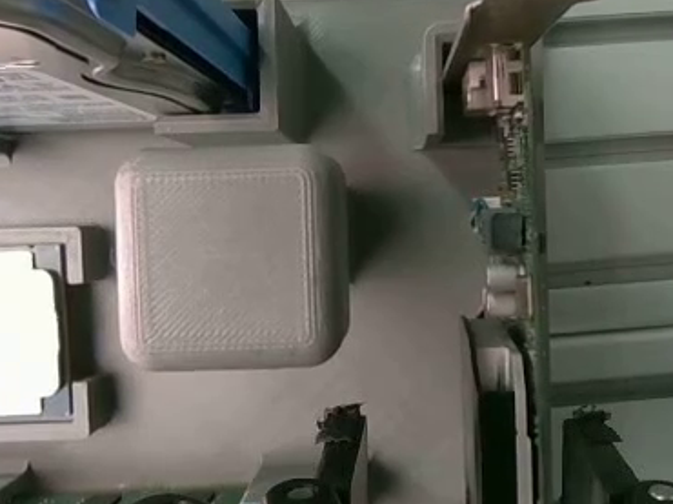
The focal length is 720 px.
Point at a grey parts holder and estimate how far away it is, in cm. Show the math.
Position in the image: (231, 233)
Endpoints: (119, 261), (346, 255)
Span in the image = √((346 - 119)² + (261 - 255)²) = 227 px
Actual span ≈ 2.9 cm
Depth = focal length × actual span / span in the image = 720 × 2.9 / 227 = 9.2 cm
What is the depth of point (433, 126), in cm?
19.5
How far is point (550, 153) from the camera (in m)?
0.238
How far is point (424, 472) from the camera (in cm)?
23.3
